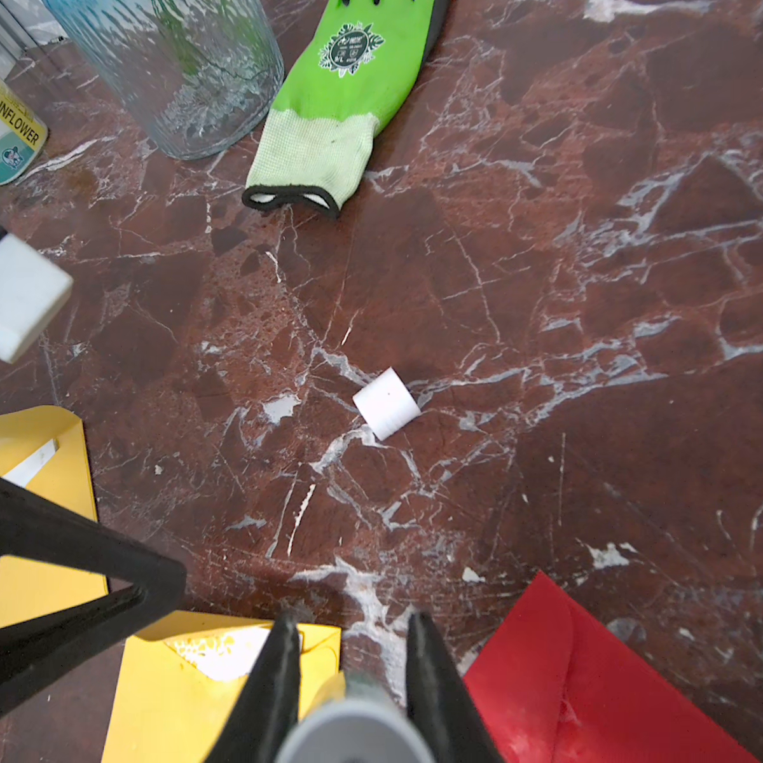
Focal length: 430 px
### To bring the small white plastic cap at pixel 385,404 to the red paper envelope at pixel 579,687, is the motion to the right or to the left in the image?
right

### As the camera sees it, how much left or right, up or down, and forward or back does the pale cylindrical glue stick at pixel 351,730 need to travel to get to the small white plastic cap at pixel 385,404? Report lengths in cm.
1.5 right / 4.1 up / 12.1 forward

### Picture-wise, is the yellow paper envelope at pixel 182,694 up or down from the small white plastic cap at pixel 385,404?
down

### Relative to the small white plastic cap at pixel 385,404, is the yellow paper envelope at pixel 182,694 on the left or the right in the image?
left

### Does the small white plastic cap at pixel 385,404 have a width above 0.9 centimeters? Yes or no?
Yes.

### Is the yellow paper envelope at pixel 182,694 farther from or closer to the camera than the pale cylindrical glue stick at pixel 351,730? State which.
farther

